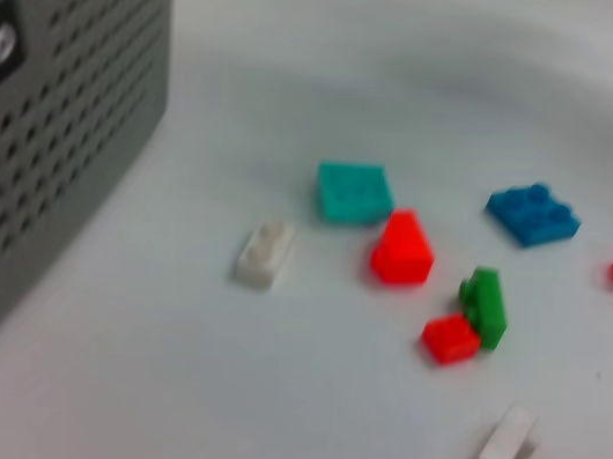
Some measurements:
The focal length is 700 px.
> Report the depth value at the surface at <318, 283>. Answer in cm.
29.2
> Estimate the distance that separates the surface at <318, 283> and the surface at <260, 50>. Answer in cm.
19.8
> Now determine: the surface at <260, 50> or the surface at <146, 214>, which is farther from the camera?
surface at <260, 50>
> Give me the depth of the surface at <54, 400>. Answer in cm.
23.3
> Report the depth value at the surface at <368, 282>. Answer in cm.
29.7
